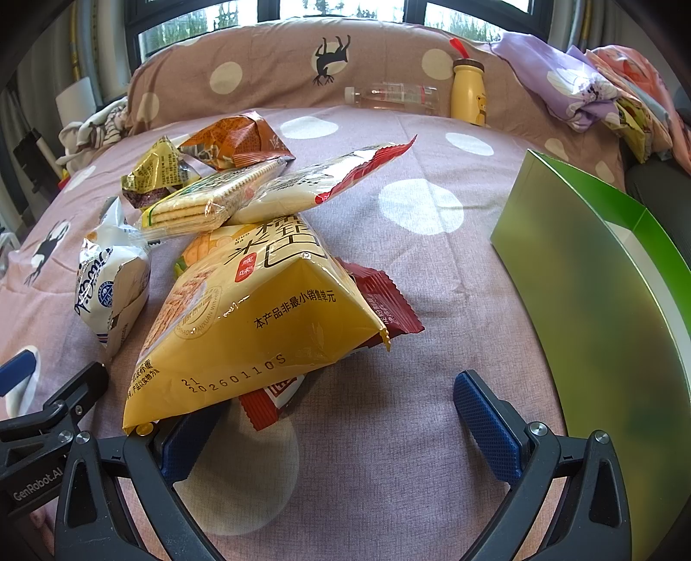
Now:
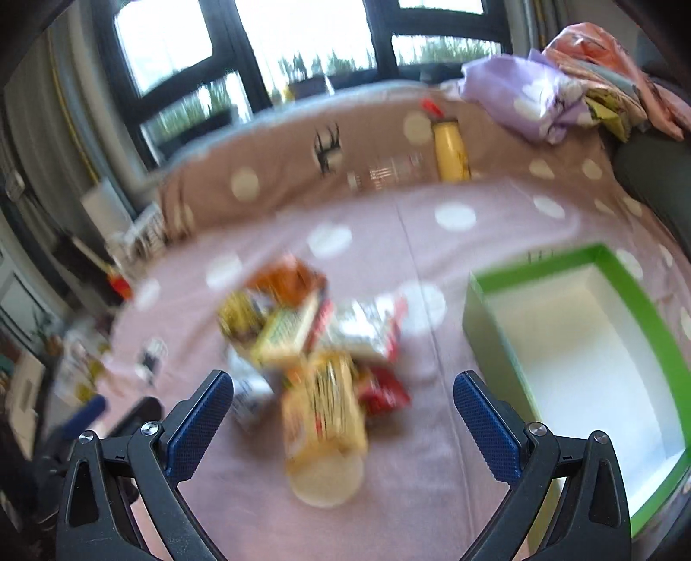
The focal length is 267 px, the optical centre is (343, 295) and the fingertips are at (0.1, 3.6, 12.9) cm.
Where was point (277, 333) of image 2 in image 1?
[195, 187]
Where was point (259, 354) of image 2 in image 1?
[154, 209]
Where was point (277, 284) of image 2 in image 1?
[221, 140]
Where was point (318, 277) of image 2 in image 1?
[283, 148]
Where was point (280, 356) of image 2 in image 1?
[184, 206]
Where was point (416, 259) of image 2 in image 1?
[421, 161]
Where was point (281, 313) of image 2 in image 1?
[216, 175]
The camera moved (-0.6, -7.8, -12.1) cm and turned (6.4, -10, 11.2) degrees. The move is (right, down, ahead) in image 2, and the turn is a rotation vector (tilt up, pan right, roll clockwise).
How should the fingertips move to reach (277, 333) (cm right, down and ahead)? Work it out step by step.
In image 1: (195, 187)
Lens distortion: too large to triangulate
Depth by eye ≈ 28.7 cm
Right of the camera ≈ -7.4 cm
Down from the camera ≈ 4.2 cm
From the fingertips = (right, down, depth) − fingertips = (-7.4, 4.2, 28.7) − (0.1, 3.6, 12.9) = (-7.5, 0.6, 15.8) cm
If I closed now, would that point be between the fingertips? no
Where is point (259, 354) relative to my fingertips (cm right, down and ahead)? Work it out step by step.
In image 1: (154, 209)
Lens distortion: too large to triangulate
Depth by eye ≈ 26.0 cm
Right of the camera ≈ -8.6 cm
Down from the camera ≈ 6.1 cm
From the fingertips = (right, down, depth) − fingertips = (-8.6, 6.1, 26.0) − (0.1, 3.6, 12.9) = (-8.7, 2.5, 13.1) cm
If I closed now, would that point be between the fingertips? no
